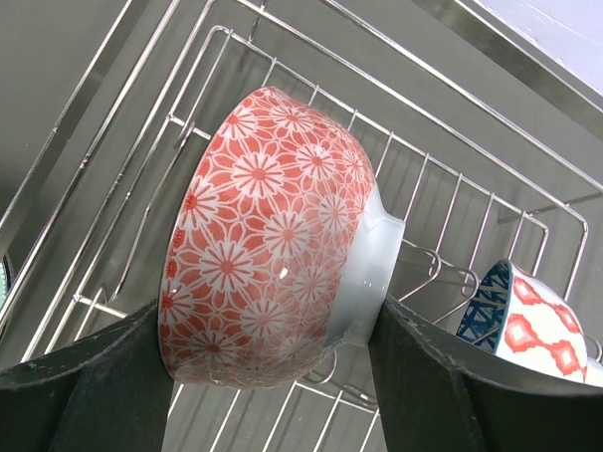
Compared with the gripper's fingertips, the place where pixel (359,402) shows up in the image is lower.
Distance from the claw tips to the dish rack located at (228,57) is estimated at 175 mm.
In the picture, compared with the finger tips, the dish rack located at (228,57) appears higher.
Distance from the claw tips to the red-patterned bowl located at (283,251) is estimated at 51 mm.
